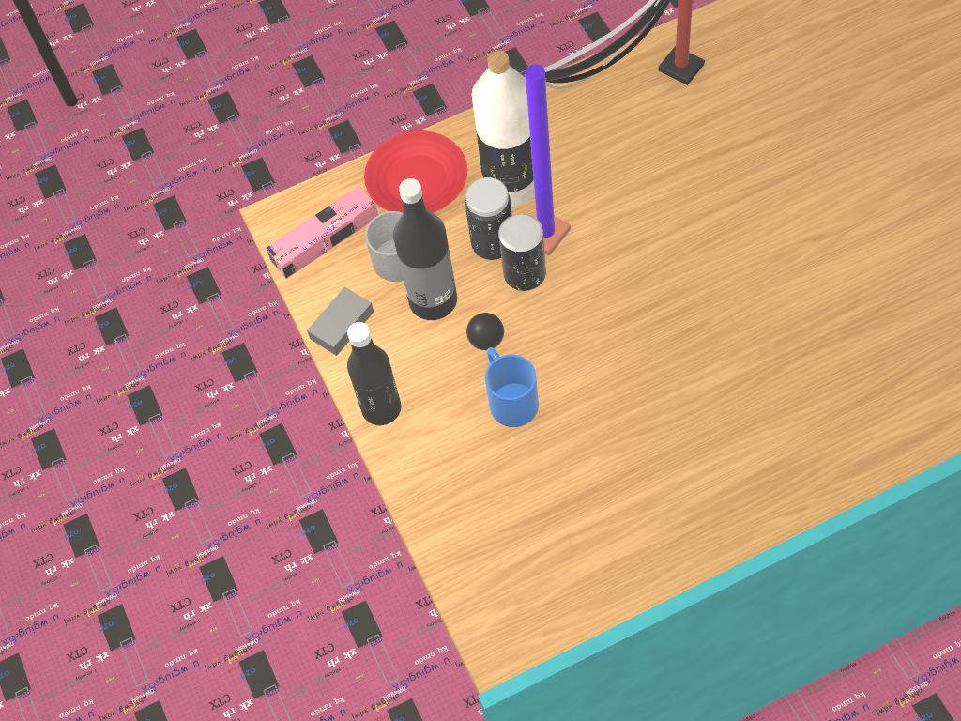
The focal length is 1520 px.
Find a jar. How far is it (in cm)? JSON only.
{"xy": [487, 215], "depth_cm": 226.3}
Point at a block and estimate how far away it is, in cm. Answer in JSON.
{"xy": [339, 320], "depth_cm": 231.2}
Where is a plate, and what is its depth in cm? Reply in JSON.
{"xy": [419, 163], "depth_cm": 246.6}
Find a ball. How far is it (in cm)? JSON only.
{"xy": [485, 330], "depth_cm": 225.4}
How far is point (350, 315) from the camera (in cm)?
231.4
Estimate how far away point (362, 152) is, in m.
3.288
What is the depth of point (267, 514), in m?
2.904
